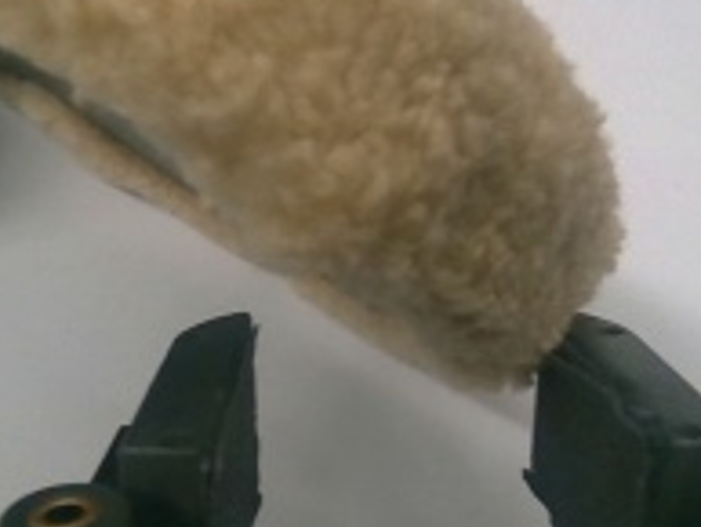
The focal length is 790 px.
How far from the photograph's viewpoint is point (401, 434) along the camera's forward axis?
0.16m

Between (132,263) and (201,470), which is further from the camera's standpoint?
(132,263)

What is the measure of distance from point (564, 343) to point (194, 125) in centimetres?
5.1

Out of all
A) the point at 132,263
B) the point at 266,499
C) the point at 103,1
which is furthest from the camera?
the point at 132,263

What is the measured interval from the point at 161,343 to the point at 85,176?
0.05m

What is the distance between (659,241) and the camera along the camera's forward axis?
178 mm

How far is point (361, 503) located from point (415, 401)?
2.4cm

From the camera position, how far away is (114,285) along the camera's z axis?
0.575 feet

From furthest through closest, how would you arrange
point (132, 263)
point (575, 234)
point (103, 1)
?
point (132, 263) → point (575, 234) → point (103, 1)

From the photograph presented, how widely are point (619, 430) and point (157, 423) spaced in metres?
0.04

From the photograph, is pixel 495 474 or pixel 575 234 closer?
pixel 575 234

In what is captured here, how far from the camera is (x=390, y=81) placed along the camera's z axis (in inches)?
2.59

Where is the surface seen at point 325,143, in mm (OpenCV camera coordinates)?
(-2, -10, 65)

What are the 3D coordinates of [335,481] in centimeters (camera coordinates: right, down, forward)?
(-0.3, 4.3, 15.3)

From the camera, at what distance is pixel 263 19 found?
0.06 meters

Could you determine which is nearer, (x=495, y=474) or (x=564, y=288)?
(x=564, y=288)

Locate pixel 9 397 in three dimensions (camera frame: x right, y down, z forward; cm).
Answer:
(-7.2, 2.8, 16.3)

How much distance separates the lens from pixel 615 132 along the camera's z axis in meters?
0.19

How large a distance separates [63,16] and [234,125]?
0.58 inches

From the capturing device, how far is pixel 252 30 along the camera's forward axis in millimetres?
62

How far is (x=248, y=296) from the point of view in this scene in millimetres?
173

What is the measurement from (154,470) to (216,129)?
31mm

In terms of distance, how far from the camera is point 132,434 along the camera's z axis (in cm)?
7.3
